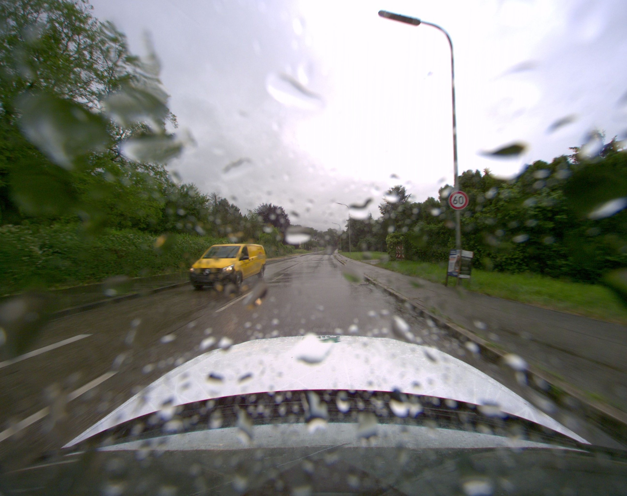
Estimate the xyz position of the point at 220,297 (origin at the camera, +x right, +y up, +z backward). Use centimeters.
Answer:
(-403, -206, -973)

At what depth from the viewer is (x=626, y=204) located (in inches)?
297

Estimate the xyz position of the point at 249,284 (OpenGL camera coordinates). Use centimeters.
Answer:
(-317, -172, -1090)

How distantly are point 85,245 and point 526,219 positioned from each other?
1841 centimetres

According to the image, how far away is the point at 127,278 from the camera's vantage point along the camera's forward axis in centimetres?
1208

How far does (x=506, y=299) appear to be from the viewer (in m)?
5.61

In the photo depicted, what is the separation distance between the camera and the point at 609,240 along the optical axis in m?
6.69

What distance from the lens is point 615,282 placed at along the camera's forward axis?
6.61 m

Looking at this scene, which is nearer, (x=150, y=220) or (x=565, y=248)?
(x=565, y=248)

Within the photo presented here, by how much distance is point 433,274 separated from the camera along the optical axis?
9424mm

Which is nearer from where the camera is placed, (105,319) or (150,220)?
(105,319)

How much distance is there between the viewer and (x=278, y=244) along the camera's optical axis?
46613mm

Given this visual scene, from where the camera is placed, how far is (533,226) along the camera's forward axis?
8.74 m

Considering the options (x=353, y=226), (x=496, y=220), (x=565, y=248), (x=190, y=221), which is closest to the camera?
(x=565, y=248)

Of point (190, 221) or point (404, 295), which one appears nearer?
point (404, 295)

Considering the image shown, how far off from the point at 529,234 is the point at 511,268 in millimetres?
1680

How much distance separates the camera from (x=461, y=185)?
41.5 feet

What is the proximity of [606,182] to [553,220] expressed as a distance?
1642 mm

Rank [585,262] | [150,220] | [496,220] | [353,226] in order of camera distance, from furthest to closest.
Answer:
[353,226] → [150,220] → [496,220] → [585,262]

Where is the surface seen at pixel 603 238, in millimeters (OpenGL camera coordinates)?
(8146, 218, -6698)

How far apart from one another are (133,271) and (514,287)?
53.2 ft

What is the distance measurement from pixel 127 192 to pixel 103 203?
239cm

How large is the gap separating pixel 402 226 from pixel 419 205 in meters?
2.03
